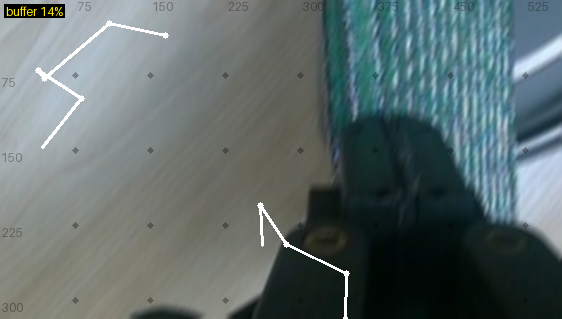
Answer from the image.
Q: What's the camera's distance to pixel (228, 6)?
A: About 23 centimeters.
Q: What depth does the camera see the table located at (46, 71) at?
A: About 24 centimeters.
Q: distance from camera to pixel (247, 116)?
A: About 24 centimeters.
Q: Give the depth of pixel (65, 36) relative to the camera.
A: About 24 centimeters.
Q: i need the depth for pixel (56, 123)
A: About 24 centimeters.
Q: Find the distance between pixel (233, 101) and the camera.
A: About 24 centimeters.
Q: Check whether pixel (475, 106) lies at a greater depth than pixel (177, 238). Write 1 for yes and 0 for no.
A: 0
